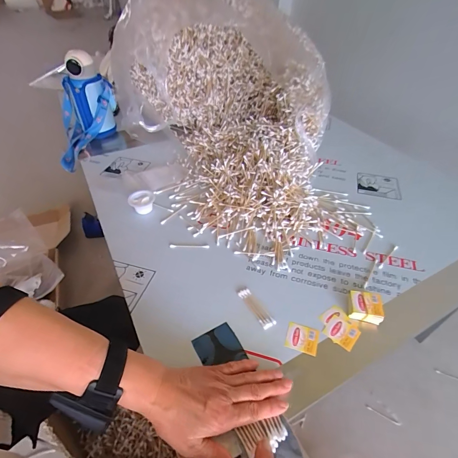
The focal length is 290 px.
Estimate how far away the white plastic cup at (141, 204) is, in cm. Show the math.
Edge pixels: (127, 199), (154, 199)
Physical size ≈ 5.7 cm
Size in the image = 154 − 127 = 27 px
Depth = focal length × physical size / size in the image = 290 × 5.7 / 27 = 61.2 cm
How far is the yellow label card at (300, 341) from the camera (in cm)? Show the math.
Edge pixels: (286, 334), (318, 343)
Physical size ≈ 4.8 cm
Size in the image = √((318 − 286)² + (343 − 334)²) = 33 px
Depth = focal length × physical size / size in the image = 290 × 4.8 / 33 = 42.2 cm
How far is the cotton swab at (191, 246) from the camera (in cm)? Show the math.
Edge pixels: (169, 246), (209, 246)
Physical size ≈ 7.6 cm
Size in the image = 209 − 169 = 40 px
Depth = focal length × physical size / size in the image = 290 × 7.6 / 40 = 55.1 cm
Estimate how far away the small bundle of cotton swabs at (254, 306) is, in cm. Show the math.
Edge pixels: (239, 288), (271, 327)
Physical size ≈ 7.8 cm
Size in the image = √((271 − 239)² + (327 − 288)²) = 50 px
Depth = focal length × physical size / size in the image = 290 × 7.8 / 50 = 45.2 cm
